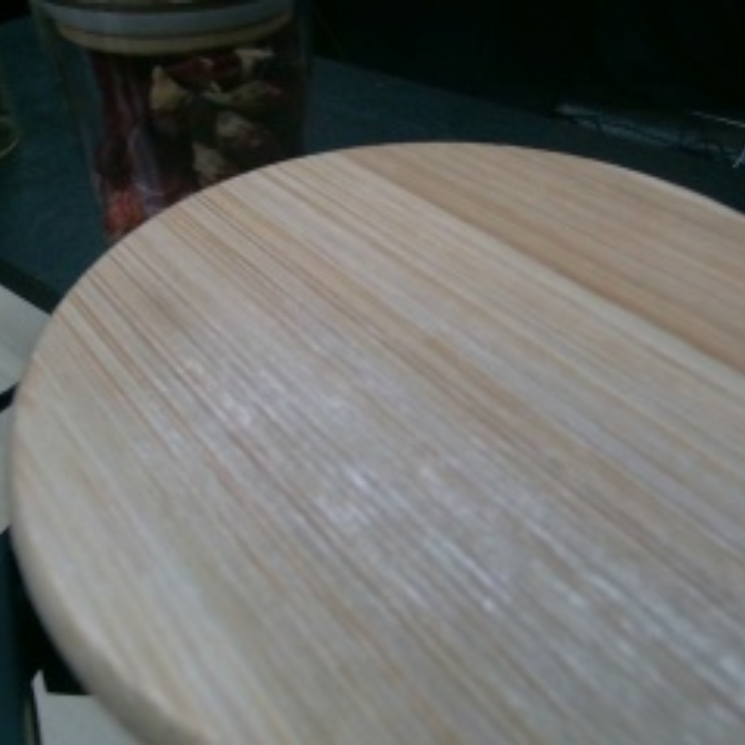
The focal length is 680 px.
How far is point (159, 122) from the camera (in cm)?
15.4
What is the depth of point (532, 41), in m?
1.933
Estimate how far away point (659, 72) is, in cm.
205.0
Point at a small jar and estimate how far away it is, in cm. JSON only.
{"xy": [181, 69], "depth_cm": 14.4}
